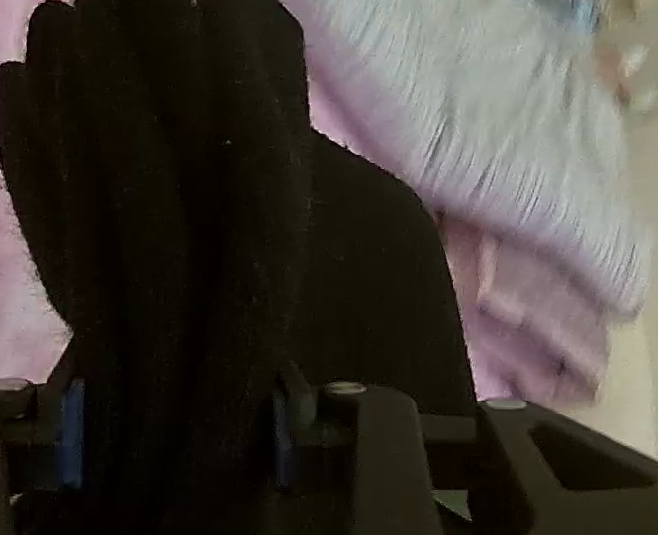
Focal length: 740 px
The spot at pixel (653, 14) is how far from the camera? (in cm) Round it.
215 cm

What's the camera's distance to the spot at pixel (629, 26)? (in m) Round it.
2.14 m

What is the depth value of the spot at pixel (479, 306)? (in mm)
1158 mm

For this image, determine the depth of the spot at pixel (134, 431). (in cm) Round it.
11 cm

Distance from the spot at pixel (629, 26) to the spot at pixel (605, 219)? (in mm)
1247 mm

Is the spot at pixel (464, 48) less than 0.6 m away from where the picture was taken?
no

